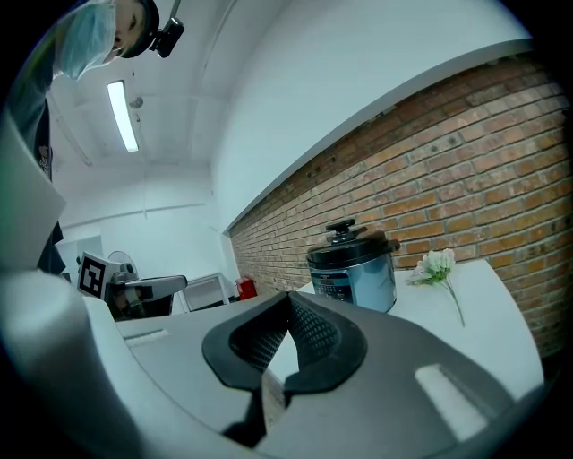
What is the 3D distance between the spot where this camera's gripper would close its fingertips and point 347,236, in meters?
0.32

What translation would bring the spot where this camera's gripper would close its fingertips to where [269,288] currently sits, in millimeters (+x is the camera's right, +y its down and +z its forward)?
(-221, 695, 1427)

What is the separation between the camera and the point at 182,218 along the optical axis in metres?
2.20

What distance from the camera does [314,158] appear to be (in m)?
0.77

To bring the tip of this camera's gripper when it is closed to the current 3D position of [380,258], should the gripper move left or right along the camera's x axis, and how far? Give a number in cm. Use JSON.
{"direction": "right", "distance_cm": 22.5}

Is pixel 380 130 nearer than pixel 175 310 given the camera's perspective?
Yes

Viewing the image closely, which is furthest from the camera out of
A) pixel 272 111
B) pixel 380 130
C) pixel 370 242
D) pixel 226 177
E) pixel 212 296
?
pixel 212 296

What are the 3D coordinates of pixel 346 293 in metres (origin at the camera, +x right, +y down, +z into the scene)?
(0.131, 0.154, 0.277)

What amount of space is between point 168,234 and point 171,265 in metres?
0.58

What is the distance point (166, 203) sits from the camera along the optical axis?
2067 millimetres

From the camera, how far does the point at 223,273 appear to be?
239.6 cm

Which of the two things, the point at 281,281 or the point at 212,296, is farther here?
the point at 212,296

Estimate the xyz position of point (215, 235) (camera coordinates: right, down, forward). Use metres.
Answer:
(-1.457, 0.183, 2.480)

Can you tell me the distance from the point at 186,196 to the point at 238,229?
142.3cm

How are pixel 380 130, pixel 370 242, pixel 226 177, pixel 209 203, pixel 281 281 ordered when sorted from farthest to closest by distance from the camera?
1. pixel 209 203
2. pixel 226 177
3. pixel 281 281
4. pixel 380 130
5. pixel 370 242

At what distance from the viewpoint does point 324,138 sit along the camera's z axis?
1.818 feet

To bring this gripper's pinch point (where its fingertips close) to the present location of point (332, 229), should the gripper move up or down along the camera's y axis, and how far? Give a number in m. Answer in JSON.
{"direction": "up", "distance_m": 0.044}

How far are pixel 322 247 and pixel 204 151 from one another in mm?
3147

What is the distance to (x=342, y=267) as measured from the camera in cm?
28.7

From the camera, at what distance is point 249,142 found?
107.5 cm

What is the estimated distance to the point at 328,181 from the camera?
731mm

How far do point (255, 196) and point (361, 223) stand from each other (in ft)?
2.79

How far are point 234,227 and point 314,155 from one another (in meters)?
1.99

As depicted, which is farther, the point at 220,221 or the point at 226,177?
the point at 220,221

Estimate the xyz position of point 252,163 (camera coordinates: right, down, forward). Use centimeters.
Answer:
(-31.9, -54.2, 108.8)

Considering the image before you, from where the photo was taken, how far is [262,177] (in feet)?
3.24

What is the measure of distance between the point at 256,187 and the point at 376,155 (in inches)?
34.90
